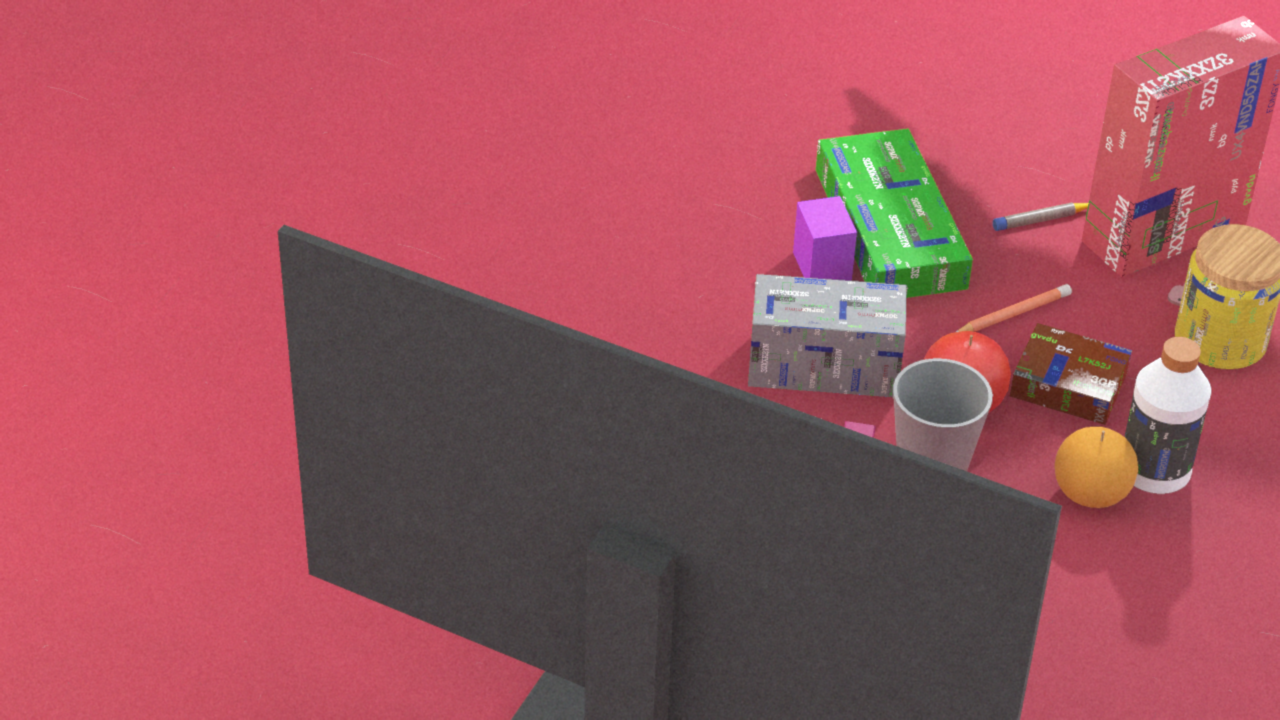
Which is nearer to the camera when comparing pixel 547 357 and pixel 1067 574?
pixel 547 357

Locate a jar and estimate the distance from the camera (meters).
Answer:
(1231,296), 2.269 meters

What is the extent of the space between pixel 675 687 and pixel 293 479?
0.479m

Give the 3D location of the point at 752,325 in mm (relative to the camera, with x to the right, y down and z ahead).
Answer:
(97, -30, 2250)

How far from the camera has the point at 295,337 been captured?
1823mm

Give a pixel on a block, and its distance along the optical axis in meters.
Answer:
(824,239), 2.360 meters

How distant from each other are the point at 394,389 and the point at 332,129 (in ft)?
2.600

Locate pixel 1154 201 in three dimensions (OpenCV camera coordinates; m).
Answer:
(0.466, -0.144, 2.371)

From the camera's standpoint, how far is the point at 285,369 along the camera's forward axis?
7.552 ft

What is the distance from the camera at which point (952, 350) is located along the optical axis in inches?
88.19

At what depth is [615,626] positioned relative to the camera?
181.4 cm

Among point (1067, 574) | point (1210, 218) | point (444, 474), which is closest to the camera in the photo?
point (444, 474)

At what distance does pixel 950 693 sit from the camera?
1736 millimetres

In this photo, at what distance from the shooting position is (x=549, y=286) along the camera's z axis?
7.844 ft

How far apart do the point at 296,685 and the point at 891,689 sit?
1.707 ft

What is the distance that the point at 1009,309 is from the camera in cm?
236.9

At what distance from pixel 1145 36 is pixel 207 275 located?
3.278 feet

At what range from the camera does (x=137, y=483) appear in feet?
7.205

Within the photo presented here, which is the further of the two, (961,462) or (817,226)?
(817,226)
